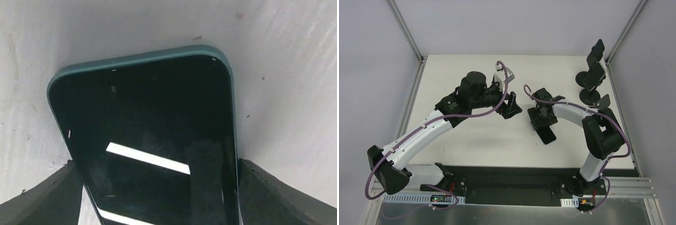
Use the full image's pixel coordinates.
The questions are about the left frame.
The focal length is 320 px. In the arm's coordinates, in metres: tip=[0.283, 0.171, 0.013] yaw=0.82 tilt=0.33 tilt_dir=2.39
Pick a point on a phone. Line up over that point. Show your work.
Phone: at (154, 174)
Where the gripper would land: (160, 167)
Gap right in the picture ≈ -0.003 m
Gap up in the picture ≈ 0.000 m
Picture right, in the arm's axes = (cos(yaw), sin(yaw)) = (cos(0.82), sin(0.82)) = (0.682, 0.731)
Picture up, in the arm's axes = (-sin(yaw), cos(yaw)) = (-0.731, 0.682)
Move = gap right × picture right + gap up × picture up = -0.003 × (0.682, 0.731) + 0.000 × (-0.731, 0.682) = (-0.002, -0.002) m
Goal = tip + move = (0.283, 0.171) + (-0.002, -0.002) = (0.281, 0.169) m
Distance to move = √((-0.002)² + (-0.002)²) = 0.003 m
Lined up before moving (within 0.02 m)? 0.003 < 0.02, so yes
